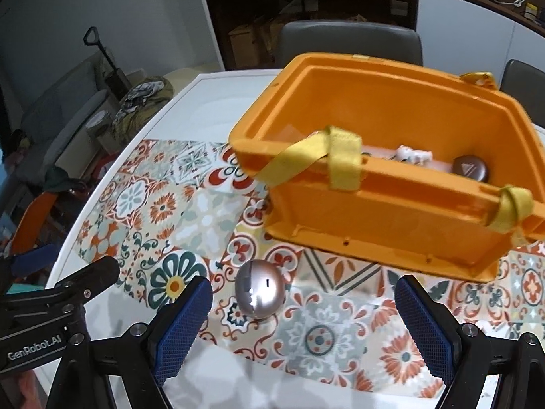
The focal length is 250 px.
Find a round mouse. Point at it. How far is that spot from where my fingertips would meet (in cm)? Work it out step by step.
Where the fingertips would meet: pixel (304, 279), depth ≈ 12.9 cm
Round mouse: pixel (261, 289), depth ≈ 23.2 cm
Ahead = object depth - fingertip depth = 23.2 - 12.9 = 10.3 cm
Right of the fingertips ≈ -4.2 cm
Down from the fingertips ≈ 4.0 cm
Total distance = sqrt(ahead^2 + right^2 + down^2) = sqrt(10.3^2 + (-4.2)^2 + 4.0^2) = 11.8 cm
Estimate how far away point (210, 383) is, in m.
0.204
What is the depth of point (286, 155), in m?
0.163
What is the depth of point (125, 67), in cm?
134.9
